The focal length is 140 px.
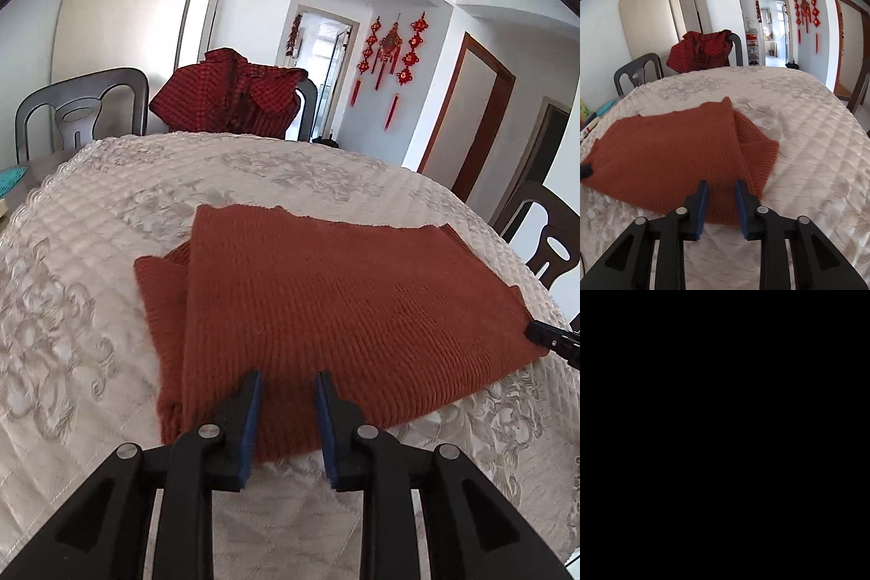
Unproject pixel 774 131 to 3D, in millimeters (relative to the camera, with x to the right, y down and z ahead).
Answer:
(72, -20, 193)

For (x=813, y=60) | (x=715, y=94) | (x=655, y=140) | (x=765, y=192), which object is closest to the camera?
(x=765, y=192)

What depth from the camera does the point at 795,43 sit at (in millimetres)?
2149

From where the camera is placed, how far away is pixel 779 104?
0.808 feet

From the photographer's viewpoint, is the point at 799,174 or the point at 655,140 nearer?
the point at 799,174

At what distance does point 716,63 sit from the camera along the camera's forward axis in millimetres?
680

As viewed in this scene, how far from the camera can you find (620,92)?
28.28 inches

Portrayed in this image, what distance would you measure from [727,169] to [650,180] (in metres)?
0.089

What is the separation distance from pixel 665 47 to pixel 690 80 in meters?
0.769

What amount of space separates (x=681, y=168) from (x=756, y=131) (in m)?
0.106

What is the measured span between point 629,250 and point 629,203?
0.107 metres

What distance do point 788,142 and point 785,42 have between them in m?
3.840

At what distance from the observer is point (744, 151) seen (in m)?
0.151

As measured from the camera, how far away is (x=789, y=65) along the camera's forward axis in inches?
102.44

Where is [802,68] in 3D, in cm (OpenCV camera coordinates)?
(166.8, -165.1, 229.6)

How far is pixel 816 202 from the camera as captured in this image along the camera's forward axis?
11.1 cm

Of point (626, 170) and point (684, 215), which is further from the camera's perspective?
point (626, 170)

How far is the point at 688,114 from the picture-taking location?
0.231 m

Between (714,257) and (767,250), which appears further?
(714,257)

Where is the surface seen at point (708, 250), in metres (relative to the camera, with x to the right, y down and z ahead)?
(-0.014, 0.093, 0.096)

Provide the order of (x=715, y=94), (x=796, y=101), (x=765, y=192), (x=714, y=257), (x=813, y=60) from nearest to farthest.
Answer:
(x=714, y=257) → (x=765, y=192) → (x=796, y=101) → (x=715, y=94) → (x=813, y=60)

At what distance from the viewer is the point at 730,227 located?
0.110 meters

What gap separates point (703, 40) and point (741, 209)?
865mm
